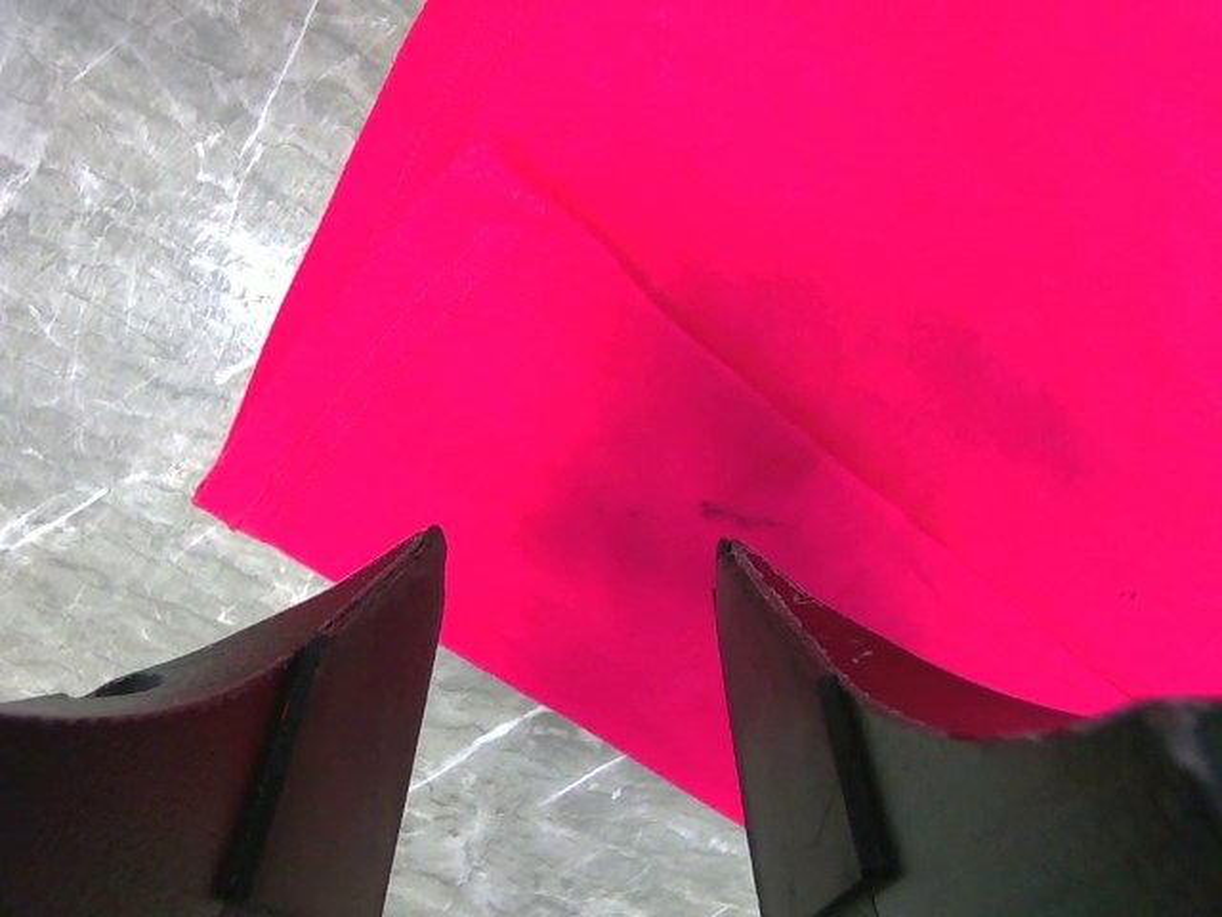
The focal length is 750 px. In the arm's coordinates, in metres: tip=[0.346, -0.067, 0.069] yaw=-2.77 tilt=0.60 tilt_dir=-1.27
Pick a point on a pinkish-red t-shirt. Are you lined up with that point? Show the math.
Pinkish-red t-shirt: pixel (860, 287)
Spot straight below the gripper: (578, 470)
Offset right in the picture ~ 0.072 m
Offset up in the picture ~ 0.049 m
Picture right, in the arm's axes = (cos(yaw), sin(yaw)) = (cos(-2.77), sin(-2.77)) = (-0.932, -0.363)
Picture up, in the arm's axes = (-sin(yaw), cos(yaw)) = (0.363, -0.932)
Move = offset right * picture right + offset up * picture up = 0.072 * (-0.932, -0.363) + 0.049 * (0.363, -0.932) = (-0.049, -0.072) m
Target = tip + move = (0.346, -0.067) + (-0.049, -0.072) = (0.297, -0.139) m
Length of the move = sqrt((-0.049)**2 + (-0.072)**2) = 0.087 m
Lined up (within 0.02 m)? 0.087 >= 0.02, so no
